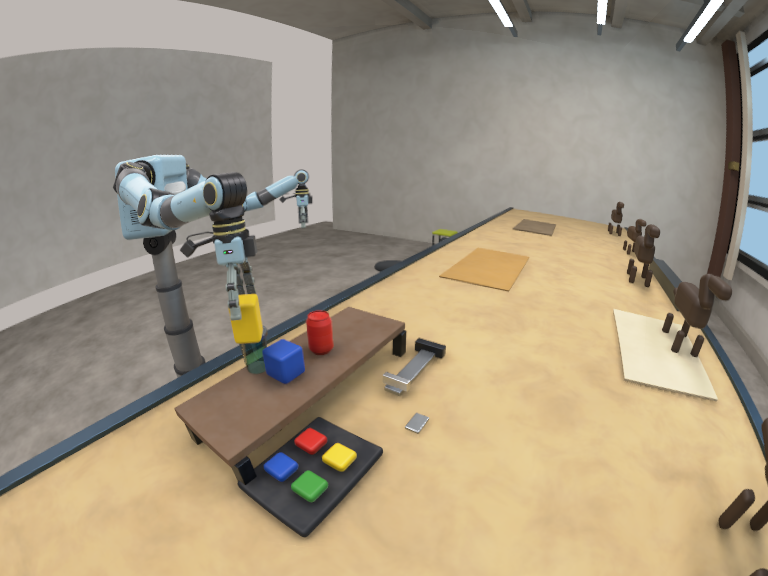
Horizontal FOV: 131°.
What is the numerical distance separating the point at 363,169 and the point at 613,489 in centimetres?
625.2

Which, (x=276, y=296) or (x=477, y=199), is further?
(x=477, y=199)

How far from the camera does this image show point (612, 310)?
1208 mm

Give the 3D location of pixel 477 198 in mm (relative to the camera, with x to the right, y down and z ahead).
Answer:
(1505, -1441, 5118)

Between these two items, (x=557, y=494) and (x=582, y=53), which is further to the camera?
(x=582, y=53)

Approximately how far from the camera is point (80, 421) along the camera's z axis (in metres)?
1.48

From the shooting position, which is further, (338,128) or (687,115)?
(338,128)

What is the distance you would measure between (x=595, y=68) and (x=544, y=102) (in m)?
1.01

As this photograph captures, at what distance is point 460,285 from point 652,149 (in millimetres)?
4411

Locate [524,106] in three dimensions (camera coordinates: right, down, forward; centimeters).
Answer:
(210.9, -272.5, 421.1)

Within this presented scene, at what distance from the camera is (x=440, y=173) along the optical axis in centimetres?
531.0

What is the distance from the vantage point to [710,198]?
3.05 m

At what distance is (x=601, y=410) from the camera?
0.67 metres

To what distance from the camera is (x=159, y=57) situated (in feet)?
14.15

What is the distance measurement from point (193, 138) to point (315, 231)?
3316 mm

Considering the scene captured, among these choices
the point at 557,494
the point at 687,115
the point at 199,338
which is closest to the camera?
the point at 557,494

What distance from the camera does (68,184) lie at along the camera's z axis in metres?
3.66

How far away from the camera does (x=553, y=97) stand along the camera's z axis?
3.93m

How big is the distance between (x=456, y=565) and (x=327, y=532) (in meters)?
0.21

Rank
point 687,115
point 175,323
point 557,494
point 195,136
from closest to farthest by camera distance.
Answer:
point 557,494 → point 175,323 → point 687,115 → point 195,136

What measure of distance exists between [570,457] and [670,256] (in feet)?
16.49

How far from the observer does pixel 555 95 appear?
12.795 feet

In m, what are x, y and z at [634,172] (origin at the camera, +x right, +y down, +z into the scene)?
(3.582, -1.652, 3.650)
